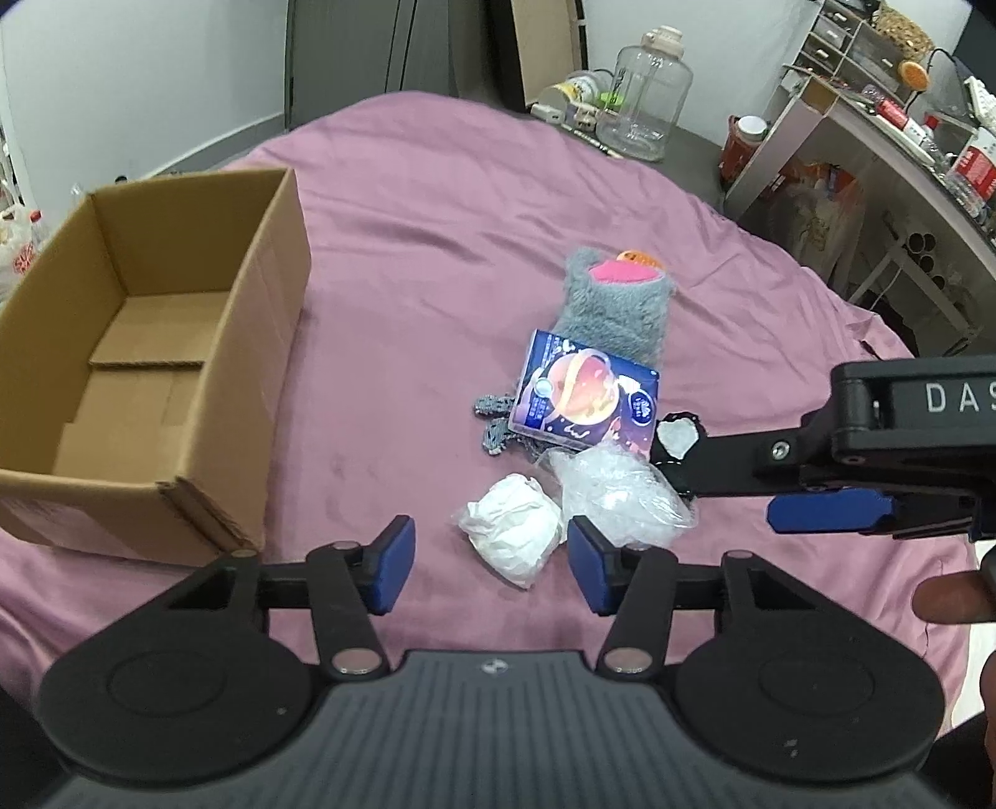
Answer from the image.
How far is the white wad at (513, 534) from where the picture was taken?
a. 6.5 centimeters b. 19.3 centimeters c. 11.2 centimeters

b. 19.3 centimeters

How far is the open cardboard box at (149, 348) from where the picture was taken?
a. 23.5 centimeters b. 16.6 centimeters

a. 23.5 centimeters

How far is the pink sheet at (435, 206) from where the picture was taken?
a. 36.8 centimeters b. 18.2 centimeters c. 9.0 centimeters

a. 36.8 centimeters

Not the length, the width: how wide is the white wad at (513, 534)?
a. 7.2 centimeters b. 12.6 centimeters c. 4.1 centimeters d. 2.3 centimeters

c. 4.1 centimeters

